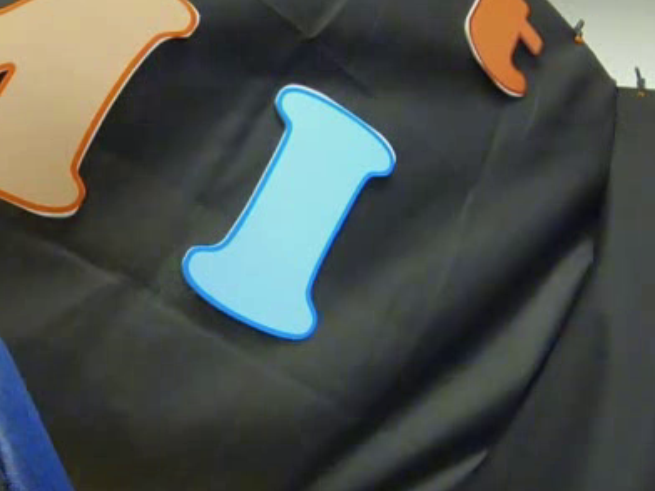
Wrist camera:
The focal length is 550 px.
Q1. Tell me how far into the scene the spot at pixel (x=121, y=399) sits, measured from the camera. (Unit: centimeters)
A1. Roughly 49.5cm.

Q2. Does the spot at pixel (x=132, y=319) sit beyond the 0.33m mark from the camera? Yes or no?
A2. Yes.

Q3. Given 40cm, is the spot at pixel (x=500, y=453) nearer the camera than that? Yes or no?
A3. No.

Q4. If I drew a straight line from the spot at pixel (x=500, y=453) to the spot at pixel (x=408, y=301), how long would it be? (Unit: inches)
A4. Roughly 12.3in.

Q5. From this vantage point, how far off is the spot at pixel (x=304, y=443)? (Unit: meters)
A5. Roughly 0.600m.

